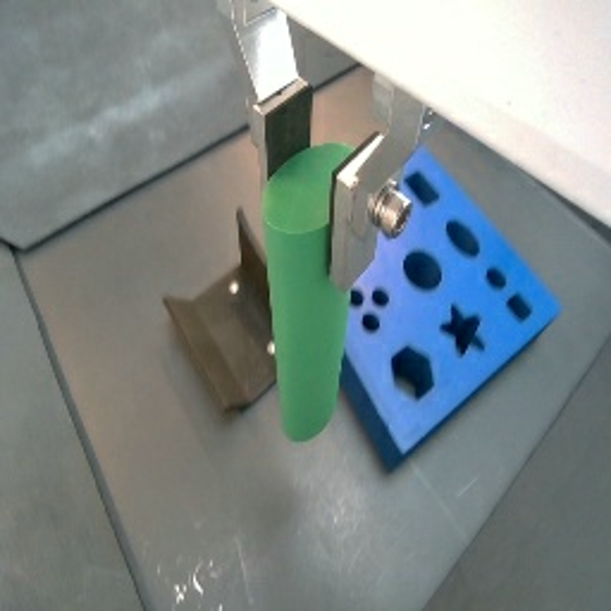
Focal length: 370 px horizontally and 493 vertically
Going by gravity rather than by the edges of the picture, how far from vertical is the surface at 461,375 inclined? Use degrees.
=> 90°
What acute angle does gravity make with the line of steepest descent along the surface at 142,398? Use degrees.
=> 90°
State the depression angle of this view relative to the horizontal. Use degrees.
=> 57°
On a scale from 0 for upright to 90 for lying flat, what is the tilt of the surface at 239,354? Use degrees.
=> 90°
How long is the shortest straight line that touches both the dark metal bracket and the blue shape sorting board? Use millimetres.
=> 69 millimetres
